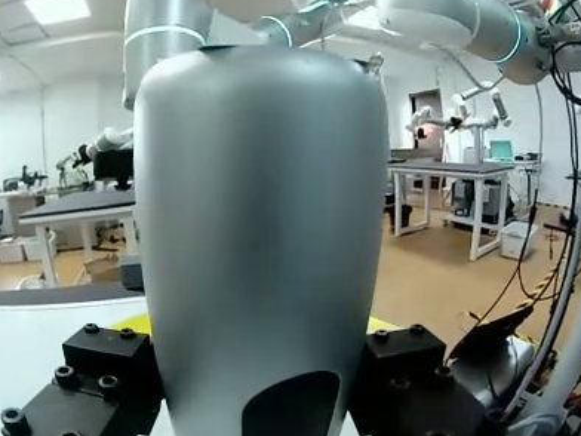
[request] How far does the camera sit from pixel column 506, row 186, in m? Roughly is fine.
[reply] around 2.5 metres
[request] What depth does the camera see pixel column 108, row 106 at, in m? Roughly is fine.
[reply] around 4.1 metres
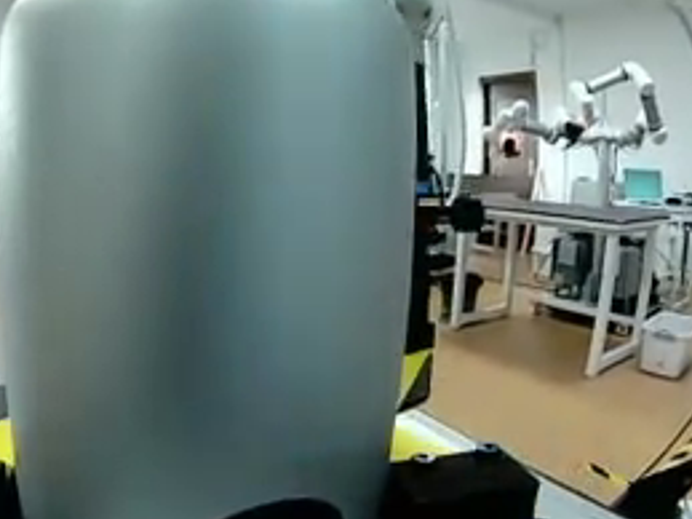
[request] How far does the camera sit from pixel column 599, row 349, in m? Roughly is fine.
[reply] around 2.6 metres
[request] What depth does the camera see pixel column 637, row 22 at, in m? Roughly is fine.
[reply] around 4.8 metres
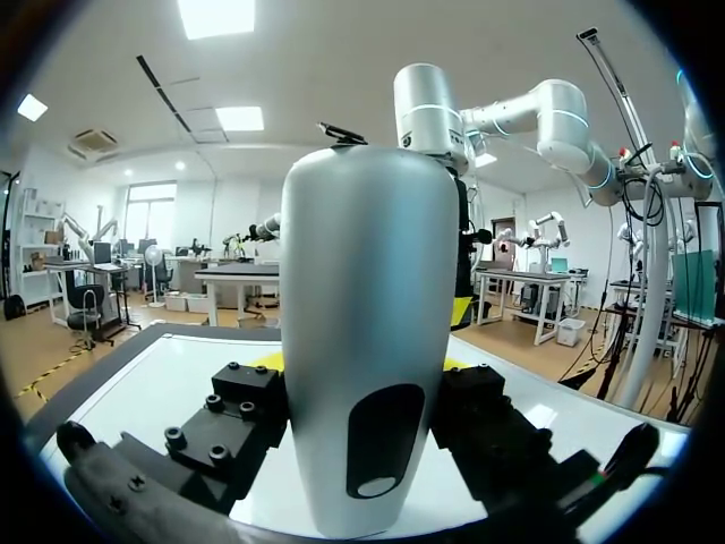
[request] How far does the camera sit from pixel column 415, row 118, in m? Roughly is fine.
[reply] around 0.3 metres
[request] What depth does the camera see pixel column 520, row 177 at, in m? Roughly is fine.
[reply] around 3.9 metres
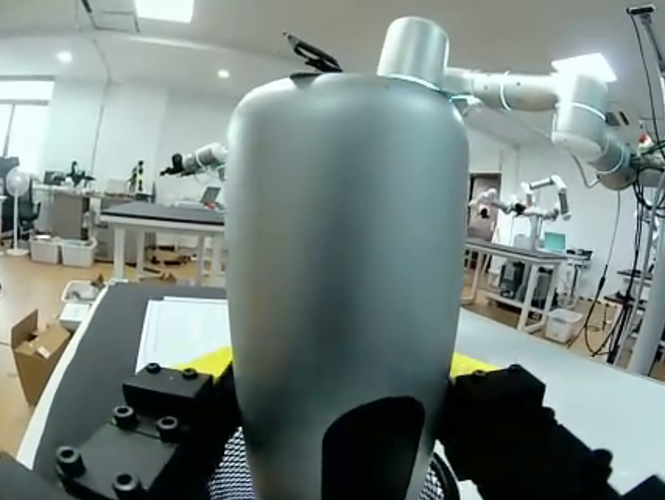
[request] How far does the camera sit from pixel column 581, row 25, in m? Roughly is fine.
[reply] around 1.5 metres
[request] What depth does the camera see pixel column 225, row 309 at, in m? Roughly is fine.
[reply] around 0.5 metres
